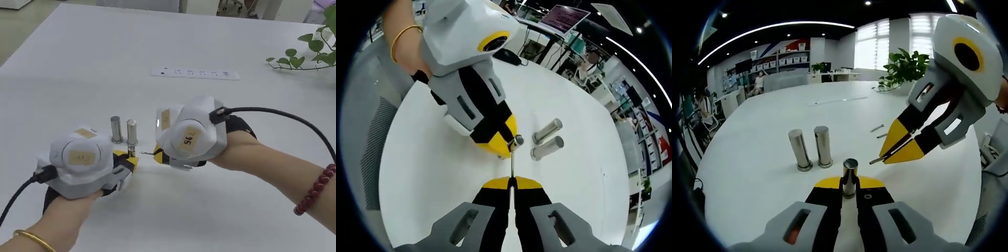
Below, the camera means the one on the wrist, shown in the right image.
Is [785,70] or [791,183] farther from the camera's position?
[785,70]

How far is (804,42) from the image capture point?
3.682 meters

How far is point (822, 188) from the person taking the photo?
0.080m

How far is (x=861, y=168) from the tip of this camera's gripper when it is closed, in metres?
0.057

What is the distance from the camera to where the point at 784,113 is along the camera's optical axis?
1.110ft

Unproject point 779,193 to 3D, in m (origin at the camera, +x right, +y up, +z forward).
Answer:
(-0.094, -0.092, 0.113)

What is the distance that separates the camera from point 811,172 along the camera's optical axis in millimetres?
156

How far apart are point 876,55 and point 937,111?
124.63 inches

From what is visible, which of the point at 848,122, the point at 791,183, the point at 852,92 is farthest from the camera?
the point at 852,92

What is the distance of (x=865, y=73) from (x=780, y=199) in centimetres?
385.5

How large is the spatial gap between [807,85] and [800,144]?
861 millimetres

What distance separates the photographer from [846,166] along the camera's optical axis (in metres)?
0.100

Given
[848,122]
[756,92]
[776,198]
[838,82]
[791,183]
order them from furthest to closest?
1. [756,92]
2. [838,82]
3. [848,122]
4. [791,183]
5. [776,198]

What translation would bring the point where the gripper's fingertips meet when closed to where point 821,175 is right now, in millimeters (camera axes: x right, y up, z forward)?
(-42, -12, 38)

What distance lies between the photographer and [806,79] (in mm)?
928

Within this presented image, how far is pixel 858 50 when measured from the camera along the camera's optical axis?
3.387 meters

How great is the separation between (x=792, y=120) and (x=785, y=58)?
499.6cm

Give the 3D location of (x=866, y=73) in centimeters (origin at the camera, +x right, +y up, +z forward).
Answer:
(62.8, 180.0, 332.6)

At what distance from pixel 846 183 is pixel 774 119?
0.312 m

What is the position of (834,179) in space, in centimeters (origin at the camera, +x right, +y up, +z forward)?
(-1.2, -4.8, 9.6)

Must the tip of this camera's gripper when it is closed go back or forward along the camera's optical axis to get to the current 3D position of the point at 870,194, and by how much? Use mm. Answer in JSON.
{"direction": "back", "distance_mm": 44}

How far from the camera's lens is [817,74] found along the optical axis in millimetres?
2546

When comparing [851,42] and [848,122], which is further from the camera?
[851,42]

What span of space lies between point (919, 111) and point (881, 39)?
141.90 inches

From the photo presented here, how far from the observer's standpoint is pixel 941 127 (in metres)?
0.076

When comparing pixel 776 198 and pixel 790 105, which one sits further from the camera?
pixel 790 105

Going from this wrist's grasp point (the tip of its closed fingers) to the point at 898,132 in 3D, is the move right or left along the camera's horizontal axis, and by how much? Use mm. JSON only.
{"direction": "right", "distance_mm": 49}
